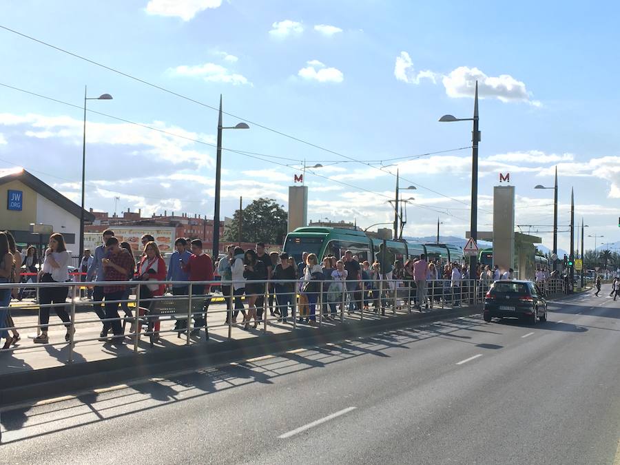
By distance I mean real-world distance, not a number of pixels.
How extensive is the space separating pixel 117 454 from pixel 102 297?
5902 mm

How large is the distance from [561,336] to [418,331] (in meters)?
3.75

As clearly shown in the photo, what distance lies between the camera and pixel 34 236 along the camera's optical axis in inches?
1481

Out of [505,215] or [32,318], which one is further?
[505,215]

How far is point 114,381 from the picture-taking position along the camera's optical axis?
358 inches

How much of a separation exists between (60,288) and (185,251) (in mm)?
3217

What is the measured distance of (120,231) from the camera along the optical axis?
51125 millimetres

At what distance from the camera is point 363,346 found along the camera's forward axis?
46.6 ft

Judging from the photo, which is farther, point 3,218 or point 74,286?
point 3,218

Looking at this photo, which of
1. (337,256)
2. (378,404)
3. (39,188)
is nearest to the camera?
(378,404)

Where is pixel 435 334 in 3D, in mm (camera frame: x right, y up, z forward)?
(3209, -2617, 17125)

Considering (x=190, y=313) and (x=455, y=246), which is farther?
(x=455, y=246)

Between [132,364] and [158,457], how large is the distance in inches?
159

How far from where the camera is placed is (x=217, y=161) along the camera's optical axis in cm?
2631

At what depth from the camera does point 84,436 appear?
21.0 feet

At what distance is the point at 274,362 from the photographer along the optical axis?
11516mm

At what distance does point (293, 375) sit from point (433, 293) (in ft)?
45.4

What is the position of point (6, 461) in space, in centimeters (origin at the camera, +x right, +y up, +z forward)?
(-251, -190, 552)

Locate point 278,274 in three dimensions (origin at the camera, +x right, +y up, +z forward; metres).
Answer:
(-0.73, -0.98, 15.51)

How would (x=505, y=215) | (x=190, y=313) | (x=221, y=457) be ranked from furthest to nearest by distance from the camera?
(x=505, y=215), (x=190, y=313), (x=221, y=457)

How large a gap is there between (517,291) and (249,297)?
11425 mm

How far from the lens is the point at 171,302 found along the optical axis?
1105cm

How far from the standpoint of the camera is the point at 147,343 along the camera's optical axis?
1146 cm
